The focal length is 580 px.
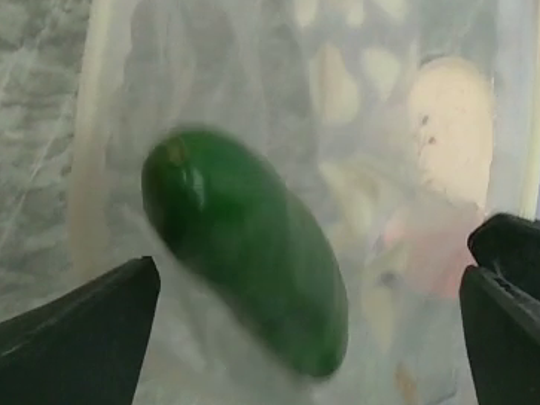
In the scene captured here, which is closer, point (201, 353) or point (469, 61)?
point (201, 353)

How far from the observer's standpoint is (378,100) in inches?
17.38

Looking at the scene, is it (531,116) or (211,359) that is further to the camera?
(531,116)

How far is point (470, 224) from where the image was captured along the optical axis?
0.54 m

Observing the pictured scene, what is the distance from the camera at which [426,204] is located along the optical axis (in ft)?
1.60

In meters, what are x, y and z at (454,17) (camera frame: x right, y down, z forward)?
(0.164, -0.165, 0.505)

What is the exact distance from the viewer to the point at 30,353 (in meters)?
0.09

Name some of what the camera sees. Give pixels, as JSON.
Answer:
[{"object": "glossy green pepper", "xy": [237, 233]}]

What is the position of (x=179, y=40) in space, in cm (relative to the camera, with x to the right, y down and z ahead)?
(-4.9, -8.8, 32.5)

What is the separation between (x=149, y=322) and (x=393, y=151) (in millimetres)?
341

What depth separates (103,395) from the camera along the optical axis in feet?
0.40

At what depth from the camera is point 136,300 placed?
138 mm

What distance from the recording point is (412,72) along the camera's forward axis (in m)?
0.47

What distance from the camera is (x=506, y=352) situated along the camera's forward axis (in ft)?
0.35

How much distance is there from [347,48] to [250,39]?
89 mm

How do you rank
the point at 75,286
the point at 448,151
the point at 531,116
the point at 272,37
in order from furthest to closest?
the point at 531,116 → the point at 448,151 → the point at 272,37 → the point at 75,286

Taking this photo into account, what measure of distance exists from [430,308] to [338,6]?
0.890 ft
